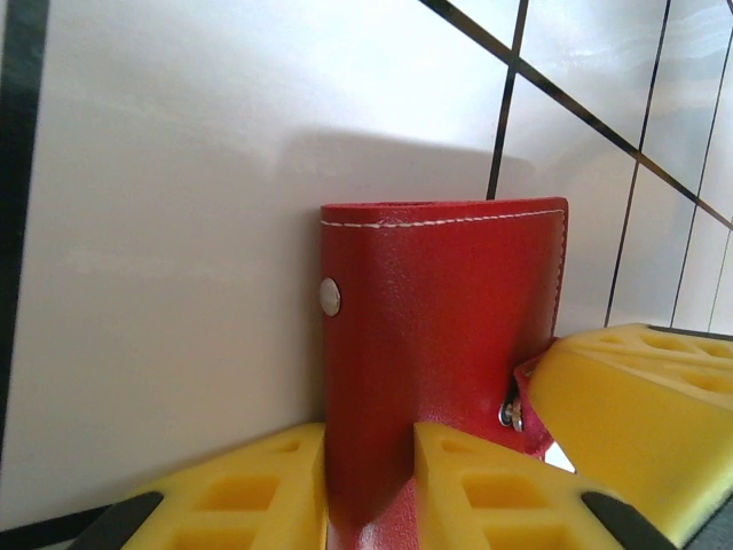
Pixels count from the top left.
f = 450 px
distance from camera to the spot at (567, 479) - 3in
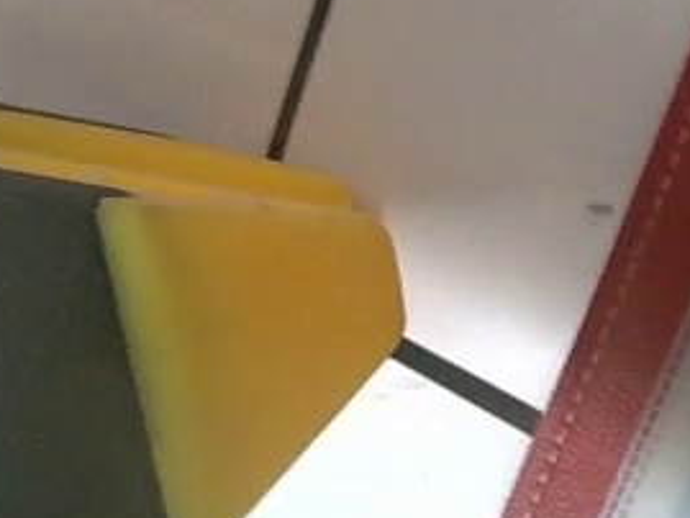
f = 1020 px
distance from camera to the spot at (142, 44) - 8in
